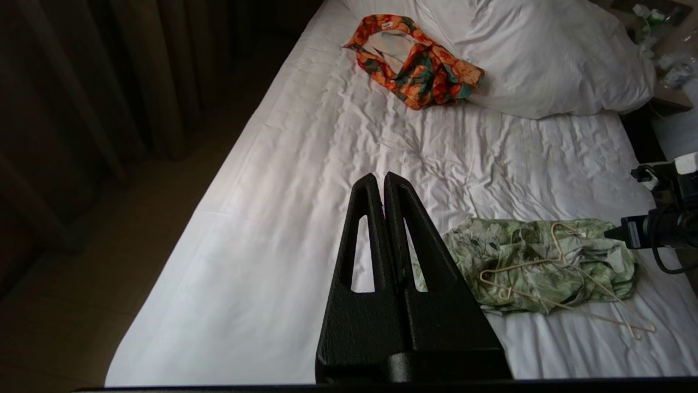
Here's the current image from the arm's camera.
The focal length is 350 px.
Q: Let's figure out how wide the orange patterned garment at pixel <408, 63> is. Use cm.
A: That'd be about 19.6 centimetres.
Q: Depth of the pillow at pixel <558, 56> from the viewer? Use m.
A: It's 1.037 metres away.
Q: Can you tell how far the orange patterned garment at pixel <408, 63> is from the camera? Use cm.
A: Around 103.8 centimetres.
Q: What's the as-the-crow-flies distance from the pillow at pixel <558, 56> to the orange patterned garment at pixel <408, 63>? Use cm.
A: Around 45.3 centimetres.
